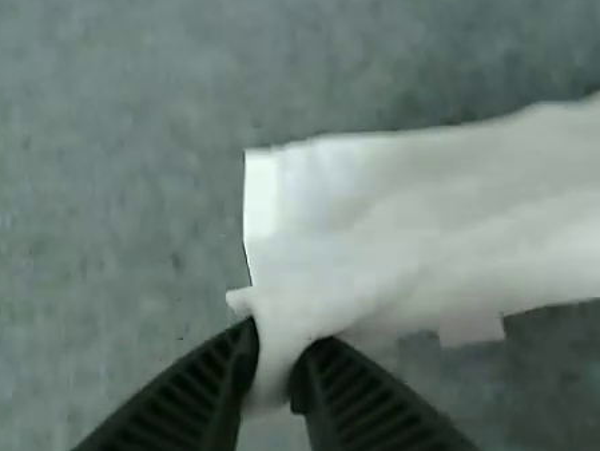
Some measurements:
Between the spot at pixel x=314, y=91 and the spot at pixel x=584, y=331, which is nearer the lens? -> the spot at pixel x=584, y=331
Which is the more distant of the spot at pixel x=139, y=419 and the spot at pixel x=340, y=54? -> the spot at pixel x=340, y=54
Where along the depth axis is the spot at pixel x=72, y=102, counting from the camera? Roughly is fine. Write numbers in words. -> thirty-six centimetres
